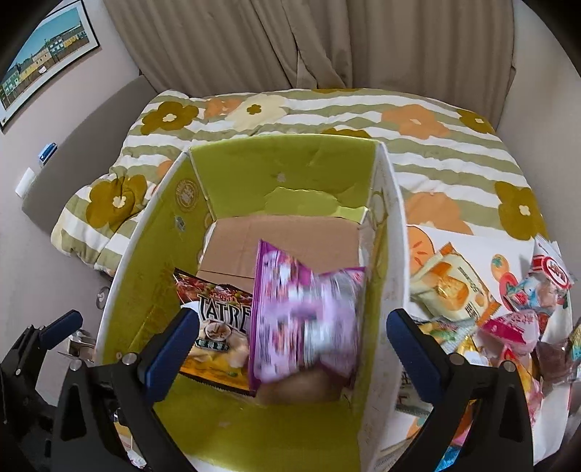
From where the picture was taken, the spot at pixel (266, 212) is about 32.6cm away.
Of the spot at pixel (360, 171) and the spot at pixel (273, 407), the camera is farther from the spot at pixel (360, 171).
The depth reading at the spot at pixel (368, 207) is 27.5cm.
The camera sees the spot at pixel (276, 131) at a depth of 77.2cm.
